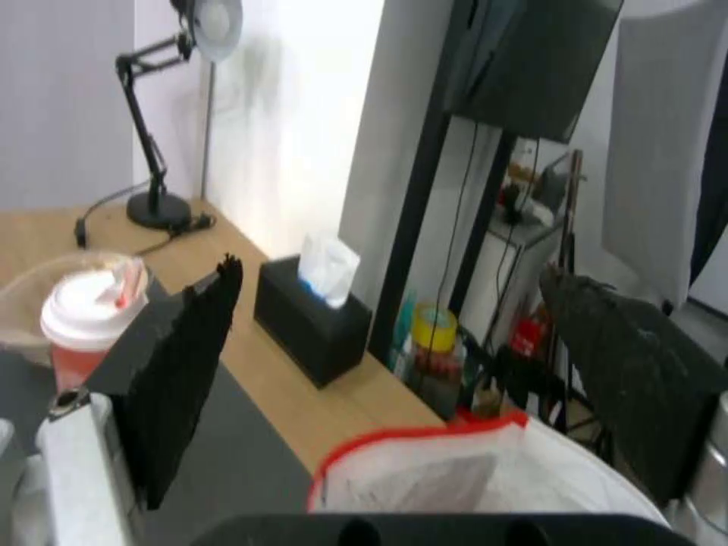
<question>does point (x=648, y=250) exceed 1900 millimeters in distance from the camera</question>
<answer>no</answer>
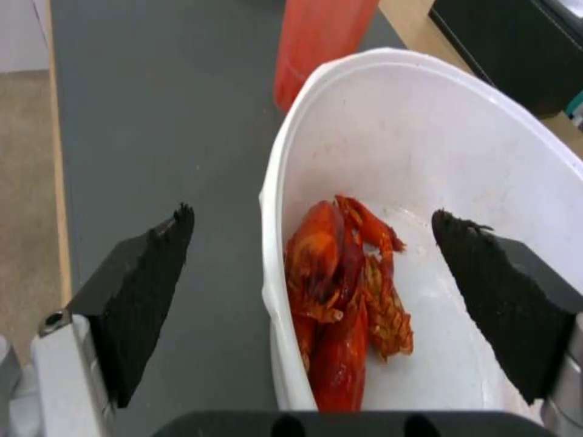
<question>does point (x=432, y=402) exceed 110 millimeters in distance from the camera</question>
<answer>yes</answer>
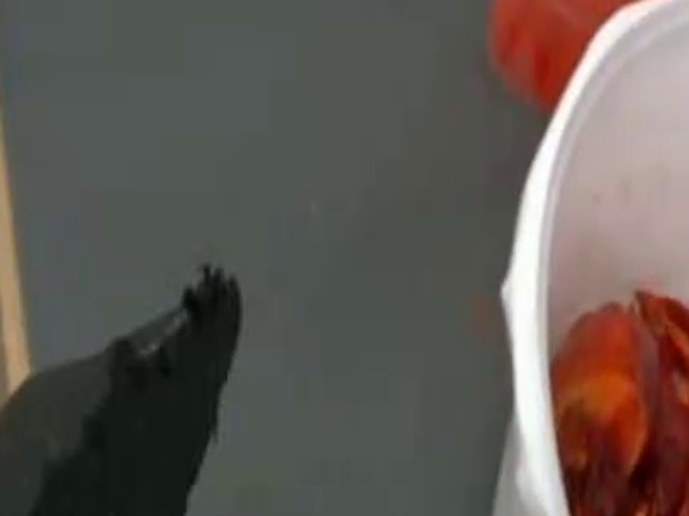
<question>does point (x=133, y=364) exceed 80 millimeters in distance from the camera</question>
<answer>yes</answer>
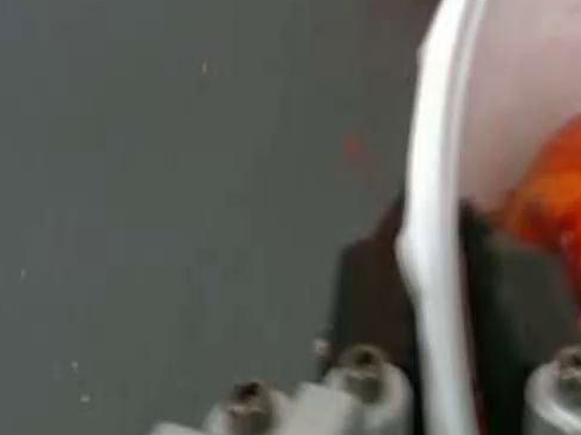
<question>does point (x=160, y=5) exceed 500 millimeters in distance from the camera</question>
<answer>no</answer>
